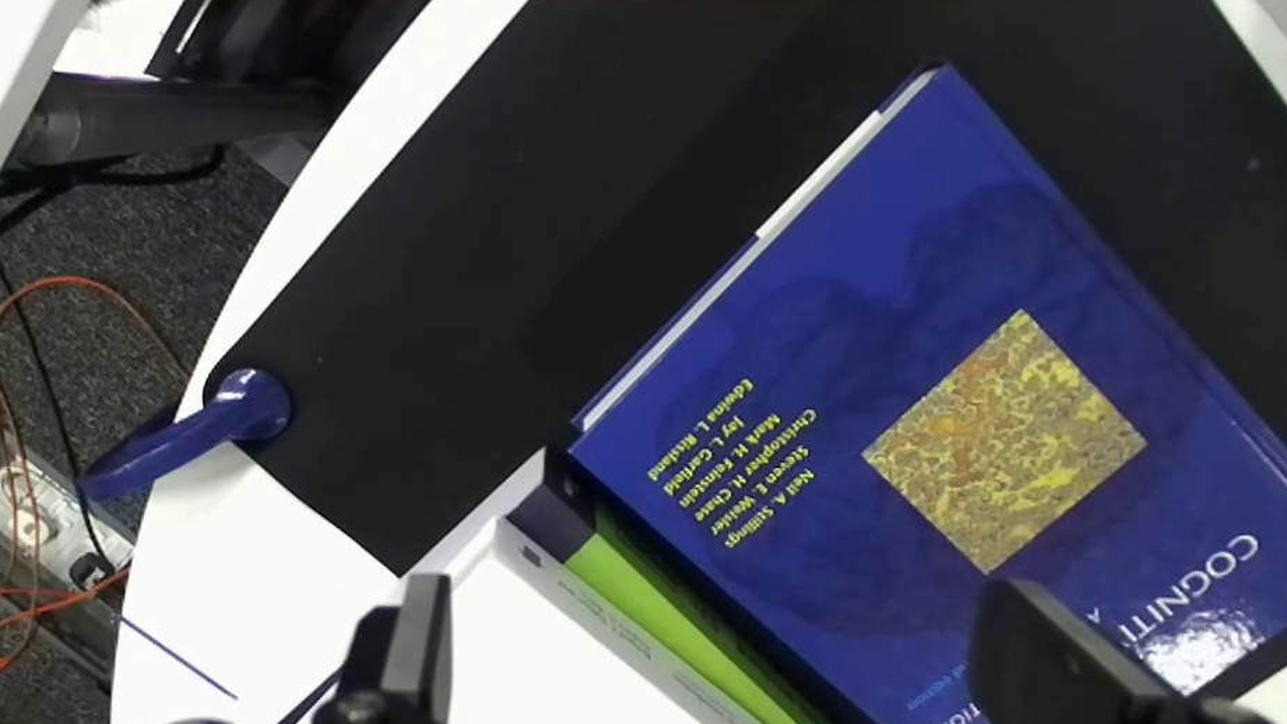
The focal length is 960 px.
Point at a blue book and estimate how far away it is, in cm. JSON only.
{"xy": [857, 343], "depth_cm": 34.5}
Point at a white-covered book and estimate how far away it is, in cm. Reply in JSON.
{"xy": [535, 677], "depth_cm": 34.8}
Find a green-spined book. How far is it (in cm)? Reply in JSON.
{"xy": [710, 668], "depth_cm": 38.8}
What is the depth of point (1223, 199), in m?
0.359
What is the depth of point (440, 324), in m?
0.383
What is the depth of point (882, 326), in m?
0.343
